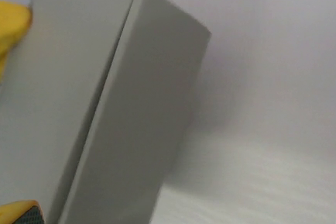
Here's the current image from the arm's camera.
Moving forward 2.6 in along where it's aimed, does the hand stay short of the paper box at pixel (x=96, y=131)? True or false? False.
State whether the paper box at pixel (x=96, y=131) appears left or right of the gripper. Left.
